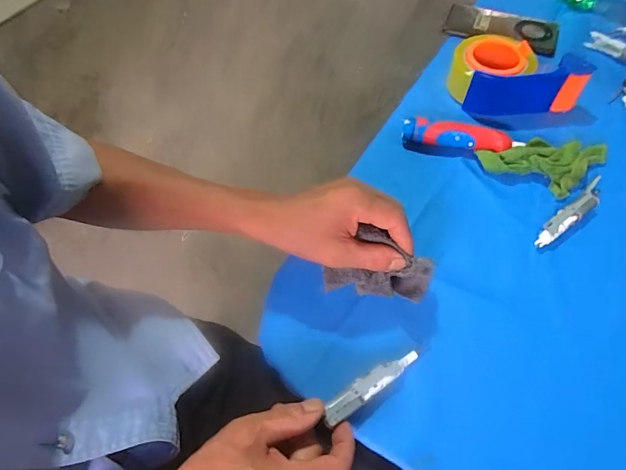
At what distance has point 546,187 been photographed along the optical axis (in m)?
0.472

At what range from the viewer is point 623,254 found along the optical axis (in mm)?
434

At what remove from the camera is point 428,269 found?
367mm

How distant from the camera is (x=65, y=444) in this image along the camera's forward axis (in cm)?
31.4

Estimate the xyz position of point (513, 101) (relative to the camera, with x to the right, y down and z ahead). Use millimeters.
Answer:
(261, -174, 525)

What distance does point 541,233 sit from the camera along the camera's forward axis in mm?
432

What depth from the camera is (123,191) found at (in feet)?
1.239

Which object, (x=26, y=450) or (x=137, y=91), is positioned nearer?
(x=26, y=450)

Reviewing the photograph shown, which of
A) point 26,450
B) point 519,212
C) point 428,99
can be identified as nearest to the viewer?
point 26,450

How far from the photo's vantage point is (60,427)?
12.41 inches

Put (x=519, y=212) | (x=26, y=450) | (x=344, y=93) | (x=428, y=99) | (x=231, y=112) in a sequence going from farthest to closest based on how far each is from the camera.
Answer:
(x=344, y=93)
(x=231, y=112)
(x=428, y=99)
(x=519, y=212)
(x=26, y=450)

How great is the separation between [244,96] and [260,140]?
17.0 centimetres

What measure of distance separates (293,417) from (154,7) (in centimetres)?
207.3

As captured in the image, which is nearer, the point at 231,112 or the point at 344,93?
the point at 231,112

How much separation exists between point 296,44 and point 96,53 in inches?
33.83

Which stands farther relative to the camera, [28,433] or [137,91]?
[137,91]

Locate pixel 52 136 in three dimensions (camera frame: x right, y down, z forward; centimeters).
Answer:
(-22.4, -8.4, 34.5)

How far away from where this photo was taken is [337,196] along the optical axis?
1.140ft

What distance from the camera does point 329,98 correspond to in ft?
5.560

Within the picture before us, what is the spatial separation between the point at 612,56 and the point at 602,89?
7.1 cm

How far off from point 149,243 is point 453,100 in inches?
37.69

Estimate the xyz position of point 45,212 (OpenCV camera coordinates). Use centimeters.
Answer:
(-21.8, -1.8, 32.8)

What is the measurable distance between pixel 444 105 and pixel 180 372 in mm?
463
